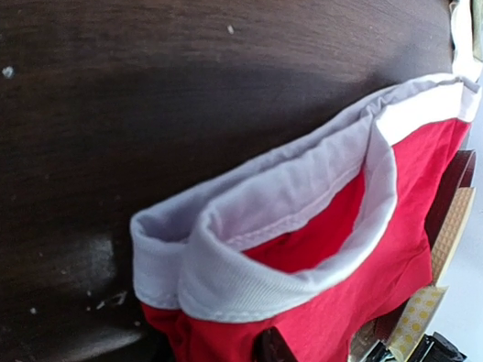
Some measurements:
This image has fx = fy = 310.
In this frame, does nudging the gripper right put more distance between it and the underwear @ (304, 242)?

no

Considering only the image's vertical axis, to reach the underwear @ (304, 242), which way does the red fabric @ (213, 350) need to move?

up

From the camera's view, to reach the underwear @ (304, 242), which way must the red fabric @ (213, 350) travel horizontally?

right

